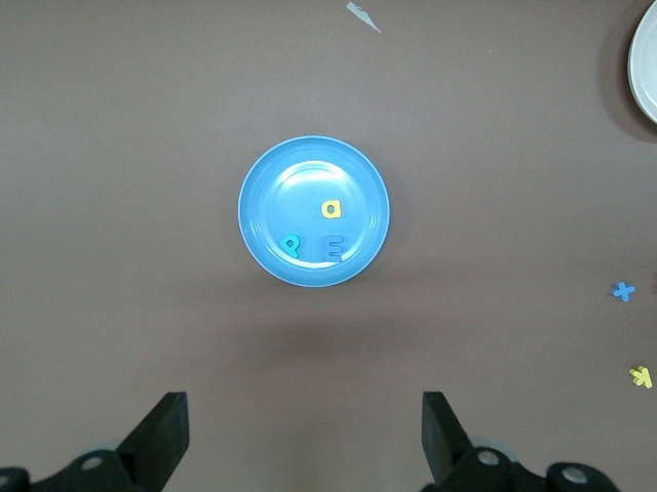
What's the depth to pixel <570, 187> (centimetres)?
The camera is 54.2cm from pixel <570, 187>.
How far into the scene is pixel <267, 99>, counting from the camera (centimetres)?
I'd say 52.3cm.
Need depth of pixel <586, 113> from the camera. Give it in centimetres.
I'd say 52.8cm.
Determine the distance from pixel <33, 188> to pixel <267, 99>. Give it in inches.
They're about 13.5in apart.
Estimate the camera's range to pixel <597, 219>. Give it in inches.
Approximately 21.6in.
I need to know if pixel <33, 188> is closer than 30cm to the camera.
no
